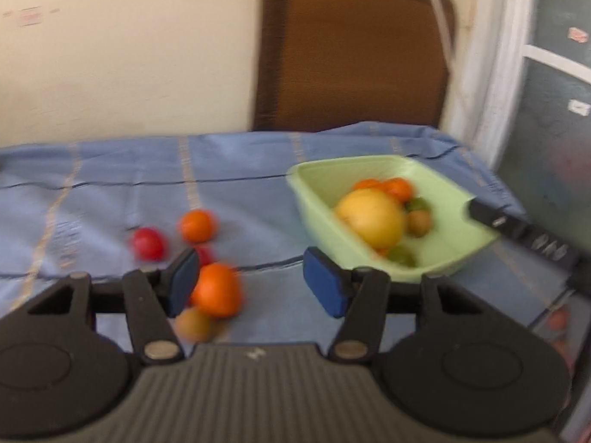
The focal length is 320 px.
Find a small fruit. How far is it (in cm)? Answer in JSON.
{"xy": [146, 242], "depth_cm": 24.7}
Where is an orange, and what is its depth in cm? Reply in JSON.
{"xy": [216, 294], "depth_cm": 19.7}
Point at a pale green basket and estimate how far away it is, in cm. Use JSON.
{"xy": [318, 184], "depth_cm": 33.6}
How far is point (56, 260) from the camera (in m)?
0.236
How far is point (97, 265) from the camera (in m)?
0.240
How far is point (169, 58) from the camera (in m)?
0.406
